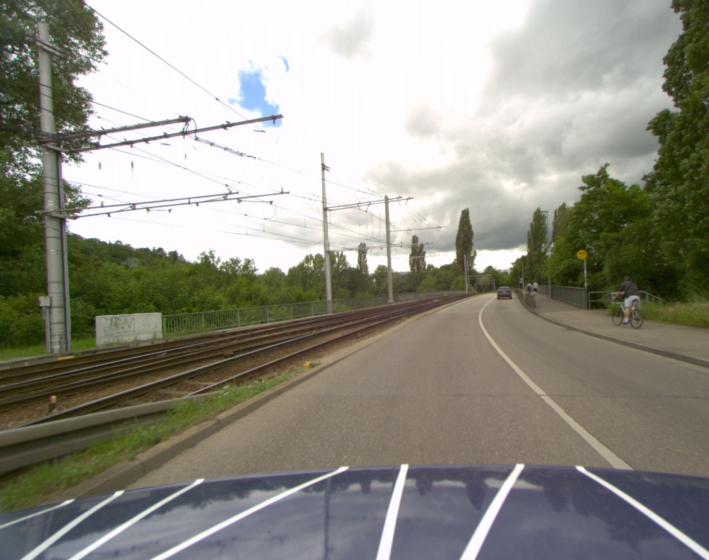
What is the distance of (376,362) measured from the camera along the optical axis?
8.26m

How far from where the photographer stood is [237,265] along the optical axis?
1486 inches

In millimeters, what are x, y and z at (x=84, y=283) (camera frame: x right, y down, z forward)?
(-14928, 320, 21916)

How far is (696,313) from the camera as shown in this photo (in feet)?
32.3

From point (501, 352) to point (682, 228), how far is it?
41.2ft

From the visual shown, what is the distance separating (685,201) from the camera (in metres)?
13.0

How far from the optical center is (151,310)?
825 inches

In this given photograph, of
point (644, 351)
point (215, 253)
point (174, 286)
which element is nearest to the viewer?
point (644, 351)

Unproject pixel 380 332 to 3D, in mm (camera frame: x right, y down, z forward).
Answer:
(1244, 2287, 14670)

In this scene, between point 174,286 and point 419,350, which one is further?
point 174,286

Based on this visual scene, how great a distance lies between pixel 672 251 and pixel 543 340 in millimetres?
9188

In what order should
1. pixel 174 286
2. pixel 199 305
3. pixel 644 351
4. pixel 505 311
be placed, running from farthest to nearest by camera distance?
pixel 199 305 > pixel 174 286 > pixel 505 311 > pixel 644 351

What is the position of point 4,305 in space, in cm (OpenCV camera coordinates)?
(-1409, 112, 1641)

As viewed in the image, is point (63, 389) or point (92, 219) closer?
point (63, 389)

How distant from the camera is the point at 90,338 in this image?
18195 mm

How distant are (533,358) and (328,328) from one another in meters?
11.4

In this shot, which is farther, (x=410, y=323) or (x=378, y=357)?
(x=410, y=323)

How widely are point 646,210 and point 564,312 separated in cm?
1236

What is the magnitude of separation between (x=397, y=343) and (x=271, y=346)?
4429 millimetres

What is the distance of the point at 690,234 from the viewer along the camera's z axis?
12.8 m

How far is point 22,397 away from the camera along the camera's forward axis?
8440 millimetres

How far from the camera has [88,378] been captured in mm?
9396

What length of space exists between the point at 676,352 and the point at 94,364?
16574 mm
